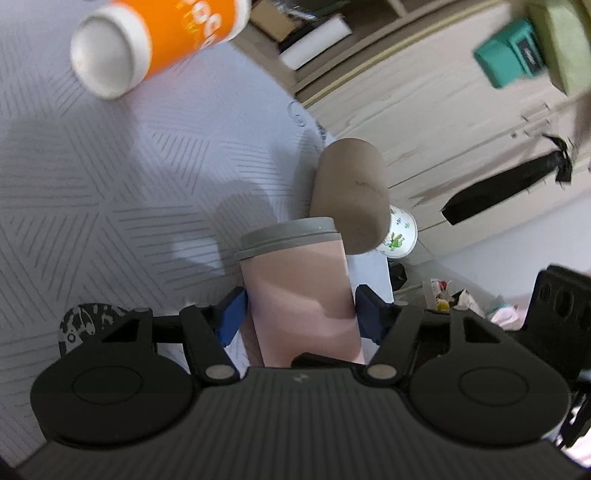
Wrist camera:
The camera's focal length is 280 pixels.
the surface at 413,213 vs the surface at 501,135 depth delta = 0.353 meters
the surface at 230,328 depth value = 0.118 meters
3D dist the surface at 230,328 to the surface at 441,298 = 1.048 meters
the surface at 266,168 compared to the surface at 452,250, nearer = the surface at 266,168
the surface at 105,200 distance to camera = 0.117 meters
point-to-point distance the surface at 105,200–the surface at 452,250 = 1.451 meters
